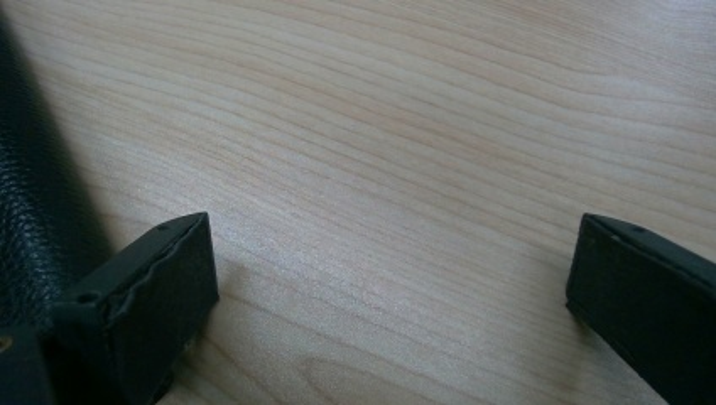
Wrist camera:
I need the depth offset of pixel [470, 31] relative to pixel [274, 129], please. A rough figure will do. Say it as you would aloud.
Answer: two centimetres
How far is pixel [168, 257] from me, looking through this camera? A rough figure will do. Say it as you would aloud.
Answer: seven centimetres
What distance is pixel [617, 122] from the camera at? A rough figure will do. Say it as you would aloud.
Answer: twelve centimetres
